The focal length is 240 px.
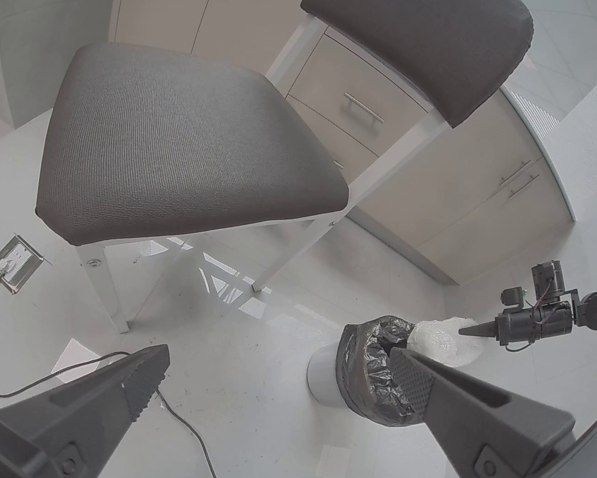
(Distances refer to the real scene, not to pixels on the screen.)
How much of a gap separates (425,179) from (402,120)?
244 millimetres

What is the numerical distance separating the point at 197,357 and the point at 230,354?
8.4 centimetres

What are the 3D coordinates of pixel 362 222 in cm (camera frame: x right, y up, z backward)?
(29.8, 7.9, -109.3)

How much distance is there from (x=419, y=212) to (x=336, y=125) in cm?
49.0

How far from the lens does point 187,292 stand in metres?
0.564

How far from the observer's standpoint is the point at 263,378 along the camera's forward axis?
1.812ft

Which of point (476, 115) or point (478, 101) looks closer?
point (478, 101)

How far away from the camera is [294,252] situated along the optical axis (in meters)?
0.502

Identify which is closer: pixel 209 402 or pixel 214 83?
pixel 214 83

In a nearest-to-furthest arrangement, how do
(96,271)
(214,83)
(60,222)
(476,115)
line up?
(60,222) < (96,271) < (214,83) < (476,115)

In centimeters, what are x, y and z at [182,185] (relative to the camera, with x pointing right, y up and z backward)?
(-10.0, 4.7, -18.7)

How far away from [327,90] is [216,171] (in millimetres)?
640

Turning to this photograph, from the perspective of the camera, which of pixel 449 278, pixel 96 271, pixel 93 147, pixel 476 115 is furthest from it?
pixel 449 278

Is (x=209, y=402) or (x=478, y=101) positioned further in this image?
(x=209, y=402)

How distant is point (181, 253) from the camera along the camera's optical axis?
1.988 ft

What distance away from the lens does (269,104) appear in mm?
363

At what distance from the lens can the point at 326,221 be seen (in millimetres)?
411

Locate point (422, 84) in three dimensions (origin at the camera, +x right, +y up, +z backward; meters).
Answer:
(0.162, 0.193, -0.250)

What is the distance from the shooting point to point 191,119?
23.5cm

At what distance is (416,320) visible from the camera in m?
1.004

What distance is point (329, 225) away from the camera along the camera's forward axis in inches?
16.54

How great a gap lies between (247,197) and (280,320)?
518 mm

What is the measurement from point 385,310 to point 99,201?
98.8 cm
